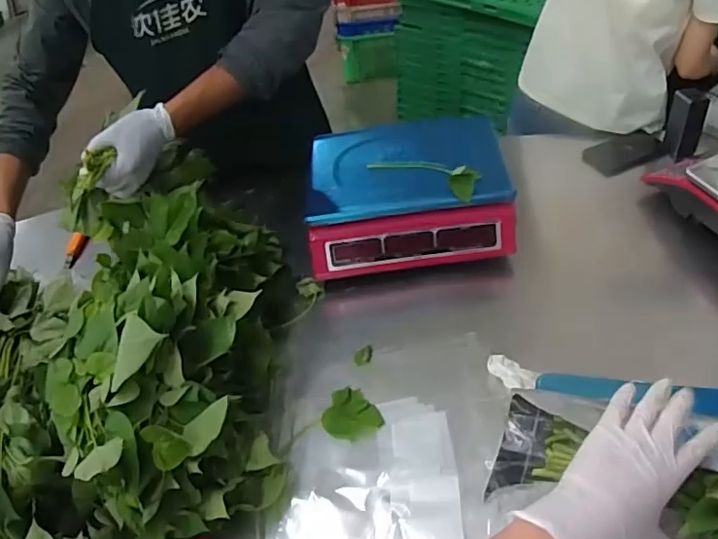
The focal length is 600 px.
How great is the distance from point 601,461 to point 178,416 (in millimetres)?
427

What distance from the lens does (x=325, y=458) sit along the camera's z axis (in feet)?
2.151

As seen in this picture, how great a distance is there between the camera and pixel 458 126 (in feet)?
2.985

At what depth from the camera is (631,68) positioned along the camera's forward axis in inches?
37.92

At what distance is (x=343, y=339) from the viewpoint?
2.601 ft

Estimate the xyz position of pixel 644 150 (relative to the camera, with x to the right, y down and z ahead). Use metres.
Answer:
(0.517, -0.234, 1.007)

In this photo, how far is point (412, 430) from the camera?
66.4 cm

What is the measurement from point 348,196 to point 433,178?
4.76 inches

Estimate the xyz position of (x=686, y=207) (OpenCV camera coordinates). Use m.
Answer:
(0.504, -0.107, 0.830)

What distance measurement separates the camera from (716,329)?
79.1 centimetres

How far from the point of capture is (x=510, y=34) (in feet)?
4.017

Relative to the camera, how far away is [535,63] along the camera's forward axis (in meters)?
1.070

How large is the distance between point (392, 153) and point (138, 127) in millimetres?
378

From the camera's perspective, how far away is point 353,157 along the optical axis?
89.6 centimetres

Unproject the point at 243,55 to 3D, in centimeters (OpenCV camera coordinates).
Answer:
(-18.4, -29.8, 81.4)
